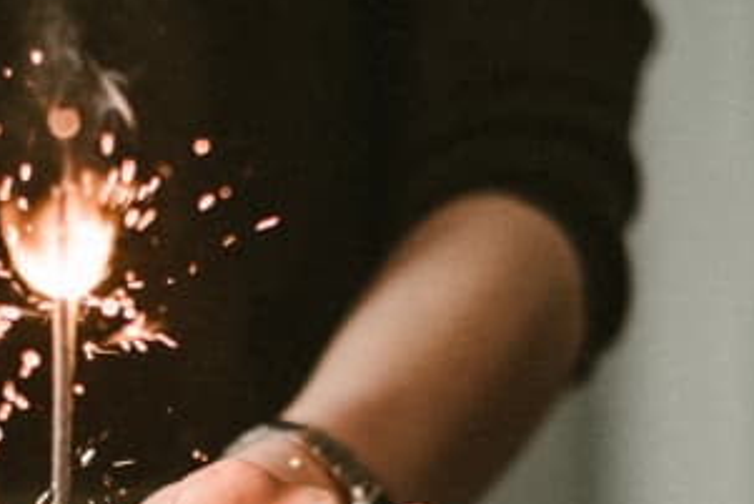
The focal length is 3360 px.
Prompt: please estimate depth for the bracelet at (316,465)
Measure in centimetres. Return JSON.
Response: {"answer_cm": 81.3}

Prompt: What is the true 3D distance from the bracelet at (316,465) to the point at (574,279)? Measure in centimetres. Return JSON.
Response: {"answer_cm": 11.9}

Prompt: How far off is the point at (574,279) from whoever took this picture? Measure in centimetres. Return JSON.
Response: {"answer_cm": 88.8}

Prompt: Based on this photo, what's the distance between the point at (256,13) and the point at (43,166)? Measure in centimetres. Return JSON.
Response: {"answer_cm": 7.6}

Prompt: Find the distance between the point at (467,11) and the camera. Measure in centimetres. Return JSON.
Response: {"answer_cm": 89.2}

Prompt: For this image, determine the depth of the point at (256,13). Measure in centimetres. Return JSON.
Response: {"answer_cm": 87.6}

